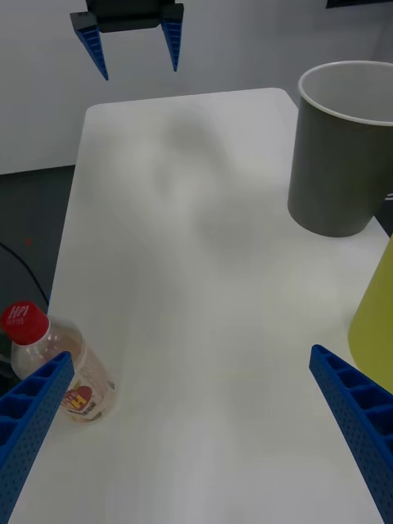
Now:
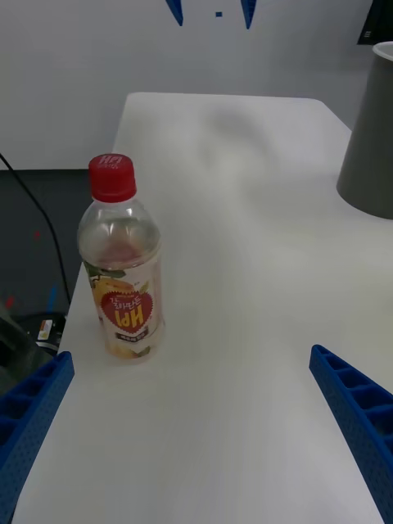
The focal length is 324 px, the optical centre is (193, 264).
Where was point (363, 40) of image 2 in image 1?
[333, 3]
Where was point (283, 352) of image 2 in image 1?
[220, 398]
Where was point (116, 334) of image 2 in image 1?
[69, 410]
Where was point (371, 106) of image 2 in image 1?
[302, 137]
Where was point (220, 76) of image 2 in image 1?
[188, 55]
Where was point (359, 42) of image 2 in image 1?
[328, 6]
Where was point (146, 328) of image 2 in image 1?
[91, 403]
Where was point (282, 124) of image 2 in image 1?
[240, 128]
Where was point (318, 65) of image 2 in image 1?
[289, 30]
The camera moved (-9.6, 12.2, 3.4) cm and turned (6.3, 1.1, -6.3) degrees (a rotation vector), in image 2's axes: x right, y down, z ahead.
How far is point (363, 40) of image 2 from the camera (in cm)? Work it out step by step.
Match in image 1: (333, 3)
Lens distortion: too large to triangulate
Depth by eye ~ 137.2 cm
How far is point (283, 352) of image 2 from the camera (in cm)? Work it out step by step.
Match in image 1: (220, 398)
Lens distortion: small
With the camera's turn undone = (220, 398) rotated by (-6.3, -1.1, 6.3) degrees = (197, 444)
Shift in y = 444 - 352 = 92 px
Pixels from centre = 444 - 264 = 180 px
Depth = (focal length * move down - pixels from centre * move ahead) / shift = (324 * 12.2 - 180 * 3.4) / 92 = (3952.8 - 612) / 92 = 3340.8 / 92 = 36.3 cm
